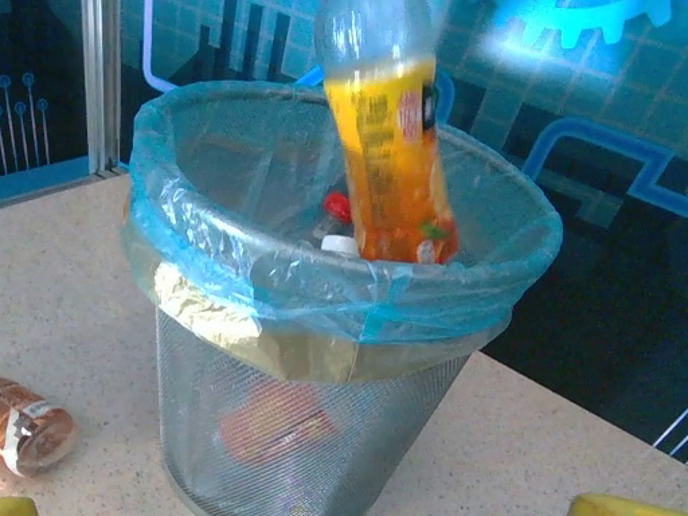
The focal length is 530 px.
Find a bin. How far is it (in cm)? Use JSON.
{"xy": [308, 362], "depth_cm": 25.9}
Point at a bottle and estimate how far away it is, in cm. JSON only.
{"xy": [27, 433], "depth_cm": 38.9}
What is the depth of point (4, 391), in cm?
41.2
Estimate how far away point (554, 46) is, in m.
0.507
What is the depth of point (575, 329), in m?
0.606
